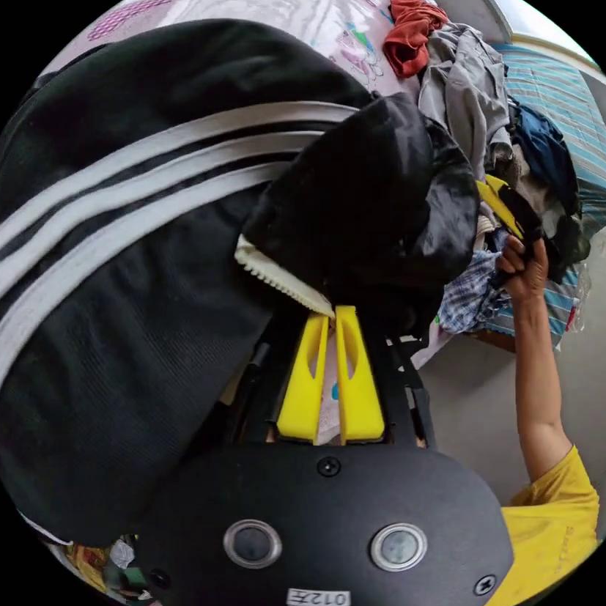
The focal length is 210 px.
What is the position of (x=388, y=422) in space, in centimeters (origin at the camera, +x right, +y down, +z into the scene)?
(2.8, 4.1, 5.9)

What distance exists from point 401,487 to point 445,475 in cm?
1.4

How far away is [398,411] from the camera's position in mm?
61

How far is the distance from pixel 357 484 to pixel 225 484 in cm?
3.6

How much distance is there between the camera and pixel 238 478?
0.04 metres

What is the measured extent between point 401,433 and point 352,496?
1.10 inches

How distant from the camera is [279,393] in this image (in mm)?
72

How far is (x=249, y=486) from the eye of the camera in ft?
0.13

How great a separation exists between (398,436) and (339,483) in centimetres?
2.6

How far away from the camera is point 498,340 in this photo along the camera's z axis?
79.9cm

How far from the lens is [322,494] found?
0.04 meters

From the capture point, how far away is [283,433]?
0.06 m

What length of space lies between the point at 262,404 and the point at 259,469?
25 millimetres

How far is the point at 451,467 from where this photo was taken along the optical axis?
37 millimetres

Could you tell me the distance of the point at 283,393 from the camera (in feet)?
0.24

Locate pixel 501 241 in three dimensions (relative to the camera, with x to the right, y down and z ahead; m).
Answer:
(0.597, -0.199, 0.425)

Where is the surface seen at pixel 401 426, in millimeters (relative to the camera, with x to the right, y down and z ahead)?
(33, 42, 57)

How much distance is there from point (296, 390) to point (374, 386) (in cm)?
3.0
